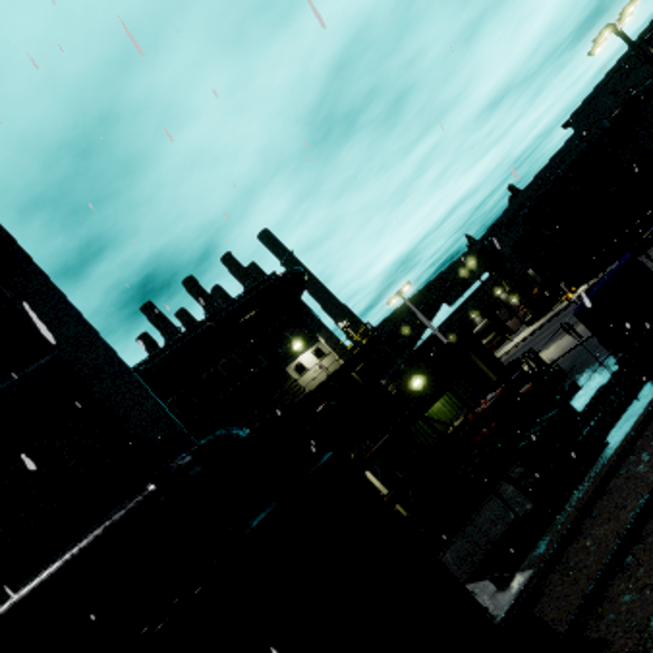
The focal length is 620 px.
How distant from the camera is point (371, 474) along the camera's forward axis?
929 inches

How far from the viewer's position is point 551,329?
5475 cm

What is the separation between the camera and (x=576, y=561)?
12.4 meters

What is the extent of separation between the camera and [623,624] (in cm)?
943

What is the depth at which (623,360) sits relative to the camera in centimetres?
2445
